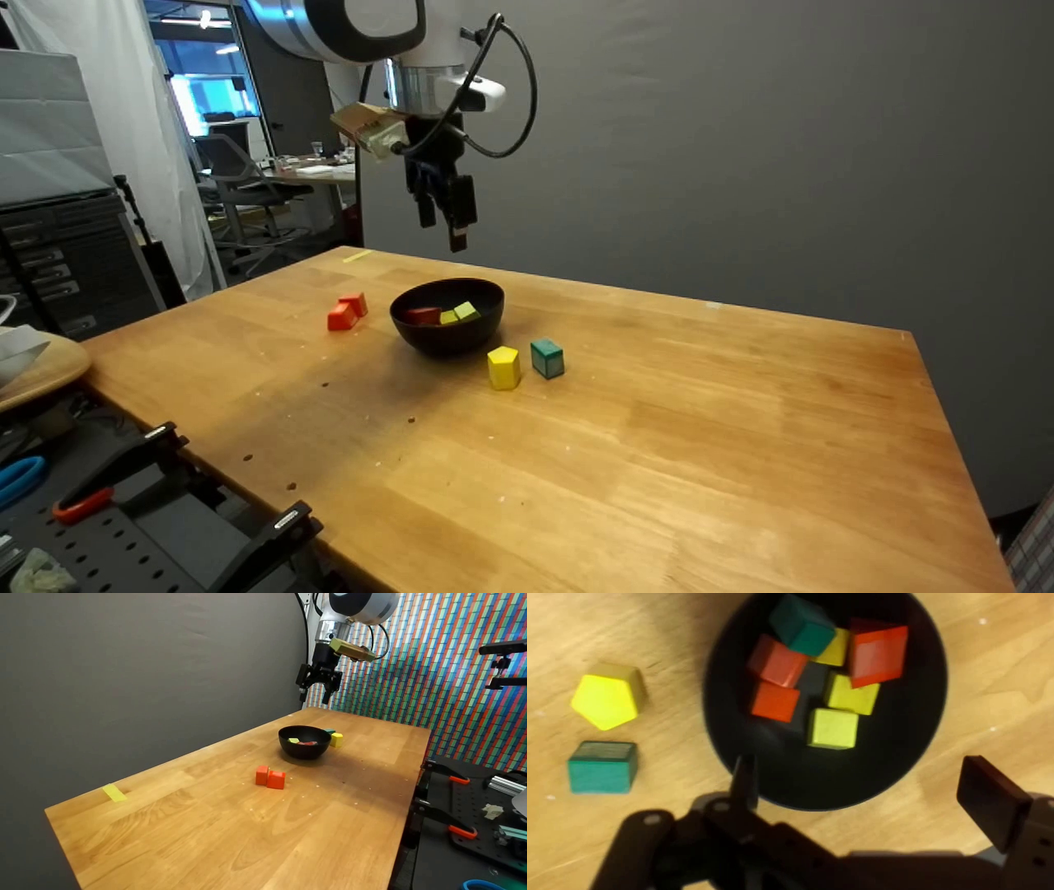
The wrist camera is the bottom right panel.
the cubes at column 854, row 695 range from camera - 295mm
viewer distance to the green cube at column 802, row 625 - 244mm
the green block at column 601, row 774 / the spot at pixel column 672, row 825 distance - 196mm
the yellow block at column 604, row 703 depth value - 250mm
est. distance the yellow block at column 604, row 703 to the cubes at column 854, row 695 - 179mm
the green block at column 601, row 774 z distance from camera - 273mm
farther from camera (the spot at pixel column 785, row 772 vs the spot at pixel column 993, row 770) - The spot at pixel column 785, row 772
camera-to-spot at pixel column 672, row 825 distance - 106mm
